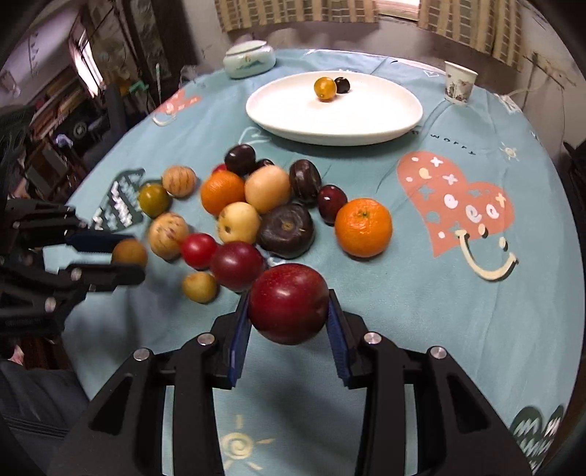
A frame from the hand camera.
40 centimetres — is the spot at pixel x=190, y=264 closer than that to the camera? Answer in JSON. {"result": true}
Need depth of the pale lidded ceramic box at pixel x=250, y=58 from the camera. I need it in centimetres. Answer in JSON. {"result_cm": 40.4}
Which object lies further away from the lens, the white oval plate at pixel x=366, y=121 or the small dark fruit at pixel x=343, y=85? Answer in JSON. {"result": "small dark fruit"}
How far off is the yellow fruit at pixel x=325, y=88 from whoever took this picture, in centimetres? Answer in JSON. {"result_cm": 29.6}
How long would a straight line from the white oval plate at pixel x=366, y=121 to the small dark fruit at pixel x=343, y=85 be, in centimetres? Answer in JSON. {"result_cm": 10.9}
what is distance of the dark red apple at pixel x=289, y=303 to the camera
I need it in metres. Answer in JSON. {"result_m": 0.094}
